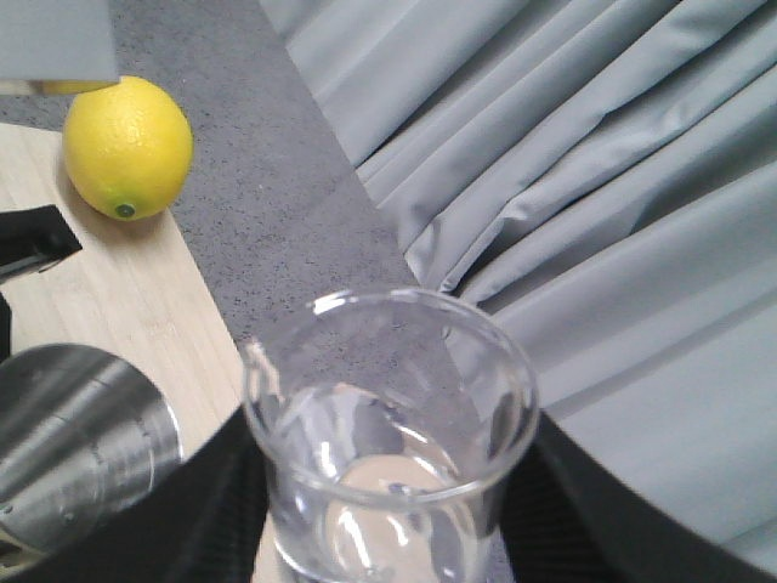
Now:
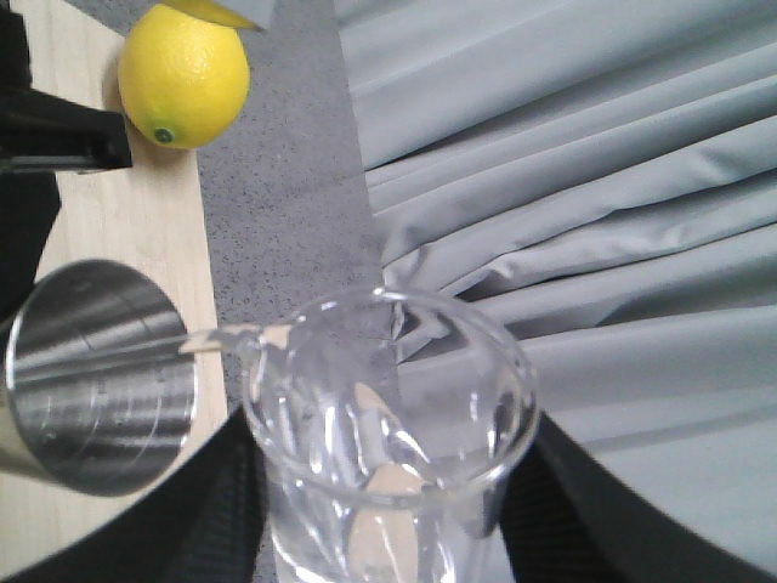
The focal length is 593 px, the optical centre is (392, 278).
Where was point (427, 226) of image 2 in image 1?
[432, 198]
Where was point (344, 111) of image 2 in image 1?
[314, 119]
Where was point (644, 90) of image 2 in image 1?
out of view
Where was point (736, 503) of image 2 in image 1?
out of view
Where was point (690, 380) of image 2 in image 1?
[743, 255]
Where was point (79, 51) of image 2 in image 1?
[24, 162]
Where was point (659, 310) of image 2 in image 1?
[687, 196]
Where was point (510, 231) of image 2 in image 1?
[511, 174]
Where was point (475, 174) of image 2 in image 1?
[458, 131]
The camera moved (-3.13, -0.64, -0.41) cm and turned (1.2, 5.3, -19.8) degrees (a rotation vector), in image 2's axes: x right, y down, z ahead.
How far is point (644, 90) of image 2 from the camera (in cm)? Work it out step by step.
Same point in image 1: out of view, so can't triangulate
Depth by eye ≈ 58.4 cm
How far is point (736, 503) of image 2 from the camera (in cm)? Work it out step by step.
Same point in image 1: out of view, so can't triangulate
Depth by eye ≈ 53.6 cm
